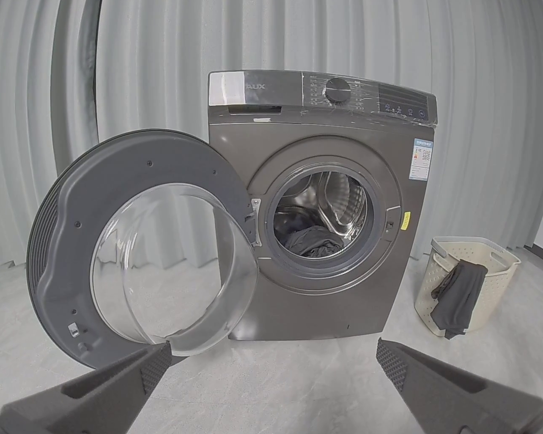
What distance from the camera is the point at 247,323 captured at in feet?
2.236

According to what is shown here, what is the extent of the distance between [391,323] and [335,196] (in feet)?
1.934

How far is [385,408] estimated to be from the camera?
456mm

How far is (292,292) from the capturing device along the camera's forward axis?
64.1cm

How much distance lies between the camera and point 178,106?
0.922m

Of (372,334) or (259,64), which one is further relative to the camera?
(259,64)

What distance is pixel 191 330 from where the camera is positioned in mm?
402

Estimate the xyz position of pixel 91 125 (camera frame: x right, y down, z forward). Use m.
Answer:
(-0.899, -0.479, 0.874)

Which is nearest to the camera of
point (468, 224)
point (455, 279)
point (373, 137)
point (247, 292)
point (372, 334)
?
point (247, 292)

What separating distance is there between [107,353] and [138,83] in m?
1.091

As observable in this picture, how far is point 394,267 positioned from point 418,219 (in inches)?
6.61

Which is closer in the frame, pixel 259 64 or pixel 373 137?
pixel 373 137

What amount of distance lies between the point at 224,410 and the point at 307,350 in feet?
1.131

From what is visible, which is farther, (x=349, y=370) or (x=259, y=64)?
(x=259, y=64)

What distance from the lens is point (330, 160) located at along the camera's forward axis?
1.735 feet

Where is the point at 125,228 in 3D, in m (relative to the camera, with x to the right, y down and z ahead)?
(-0.199, 0.013, 0.264)

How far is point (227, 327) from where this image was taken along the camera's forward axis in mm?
381

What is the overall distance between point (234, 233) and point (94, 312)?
267mm

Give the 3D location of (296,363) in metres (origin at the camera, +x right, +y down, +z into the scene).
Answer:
(0.084, 0.489, 0.637)

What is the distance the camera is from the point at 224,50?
0.836m

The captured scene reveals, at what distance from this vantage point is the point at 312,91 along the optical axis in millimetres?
460

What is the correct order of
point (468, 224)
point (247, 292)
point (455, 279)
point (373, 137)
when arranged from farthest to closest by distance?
point (468, 224)
point (455, 279)
point (373, 137)
point (247, 292)

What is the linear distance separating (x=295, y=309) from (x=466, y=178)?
4.733ft
